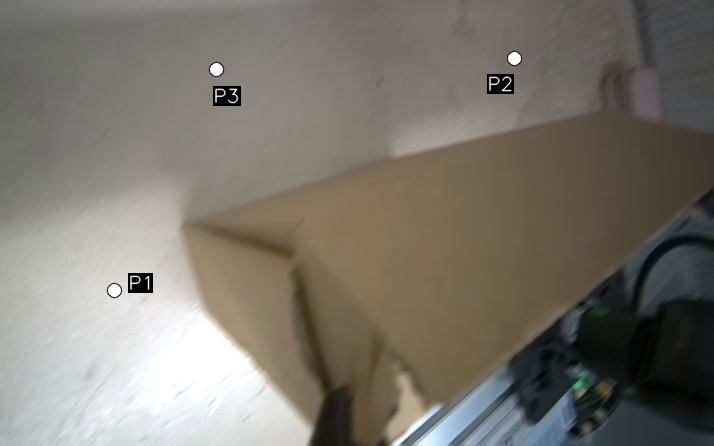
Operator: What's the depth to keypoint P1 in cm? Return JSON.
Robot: {"result_cm": 20.9}
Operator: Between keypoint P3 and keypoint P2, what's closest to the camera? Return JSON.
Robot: {"result": "keypoint P3"}
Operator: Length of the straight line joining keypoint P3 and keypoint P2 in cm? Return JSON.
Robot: {"result_cm": 27.6}
